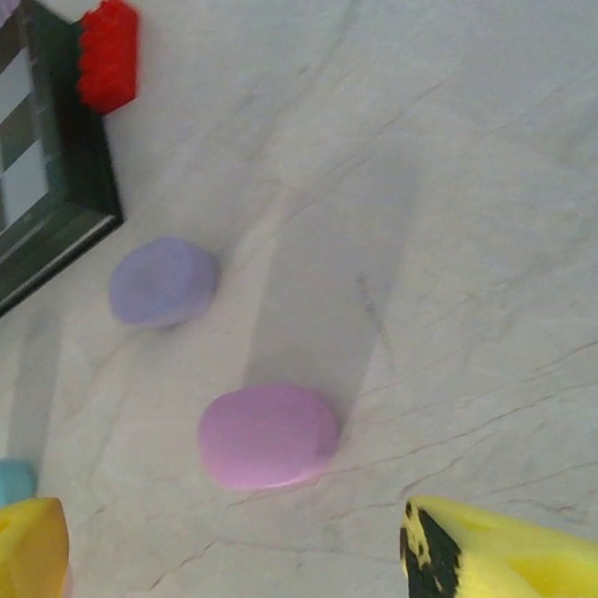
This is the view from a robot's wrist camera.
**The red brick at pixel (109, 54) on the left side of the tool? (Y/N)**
Y

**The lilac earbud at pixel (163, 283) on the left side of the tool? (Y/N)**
Y

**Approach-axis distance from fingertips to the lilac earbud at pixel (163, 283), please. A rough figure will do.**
17 cm

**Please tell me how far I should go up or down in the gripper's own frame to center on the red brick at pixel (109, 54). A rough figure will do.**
up 8 cm

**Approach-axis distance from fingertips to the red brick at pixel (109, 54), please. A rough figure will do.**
30 cm

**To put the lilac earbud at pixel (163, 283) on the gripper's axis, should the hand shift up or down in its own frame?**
down

